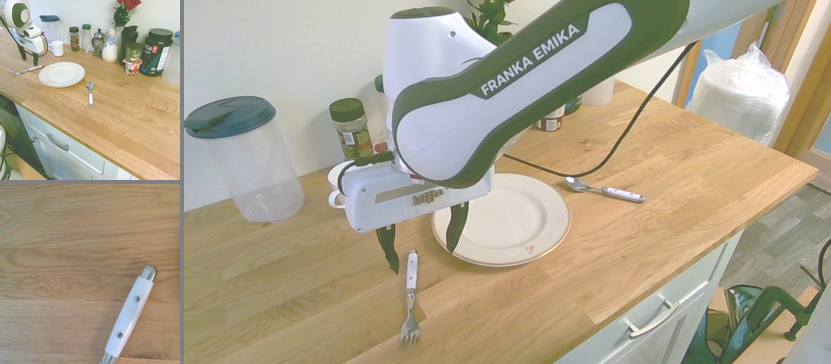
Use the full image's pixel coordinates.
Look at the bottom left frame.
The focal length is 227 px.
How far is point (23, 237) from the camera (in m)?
0.22
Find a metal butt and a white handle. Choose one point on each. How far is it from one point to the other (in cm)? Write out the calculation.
Metal butt: at (149, 273), depth ≈ 19.3 cm
White handle: at (130, 315), depth ≈ 19.1 cm
Offset in the image plane ≈ 3.9 cm
Depth offset = 19.3 − 19.1 = 0.2 cm
Distance = √(offset in the image plane² + depth offset²) = √(3.9² + 0.2²) = 3.9 cm
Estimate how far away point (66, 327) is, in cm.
21.1
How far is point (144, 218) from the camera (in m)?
0.21
